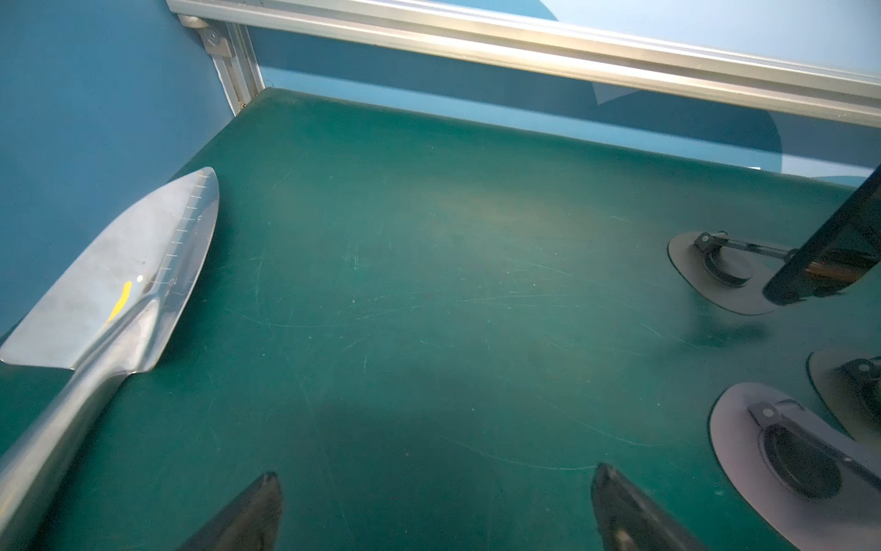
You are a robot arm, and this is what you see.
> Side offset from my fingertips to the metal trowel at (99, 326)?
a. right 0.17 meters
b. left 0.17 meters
b.
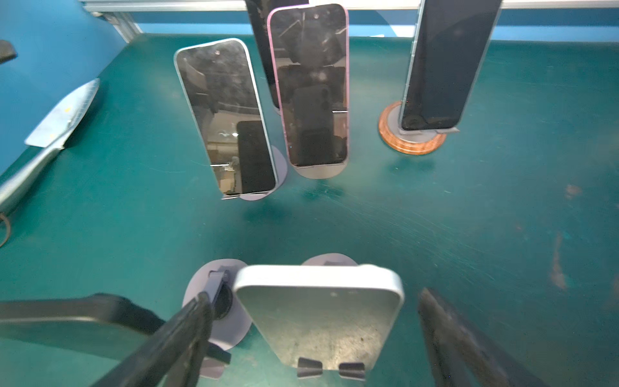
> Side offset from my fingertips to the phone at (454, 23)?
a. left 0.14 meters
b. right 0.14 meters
b.
